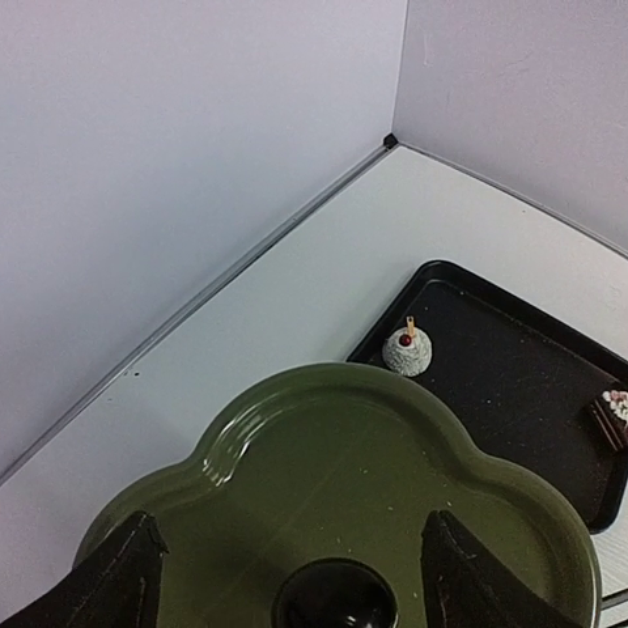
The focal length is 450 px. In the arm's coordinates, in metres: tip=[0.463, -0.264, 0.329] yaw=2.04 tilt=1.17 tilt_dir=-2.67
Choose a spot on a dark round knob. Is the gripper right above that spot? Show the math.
Dark round knob: at (331, 592)
Going straight down, the gripper lands at: (294, 574)
Error right in the image ≈ 0.008 m
Error up in the image ≈ -0.014 m
Image right, in the arm's axes = (cos(yaw), sin(yaw)) = (cos(2.04), sin(2.04)) = (-0.452, 0.892)
Image up, in the arm's axes = (-sin(yaw), cos(yaw)) = (-0.892, -0.452)
Move = error right × image right + error up × image up = 0.008 × (-0.452, 0.892) + (-0.014) × (-0.892, -0.452) = (0.009, 0.013) m
Goal = tip + move = (0.463, -0.264) + (0.009, 0.013) = (0.472, -0.251) m
Length of the move = √(0.009² + 0.013²) = 0.016 m
Lined up (within 0.02 m)? 0.016 < 0.02, so yes
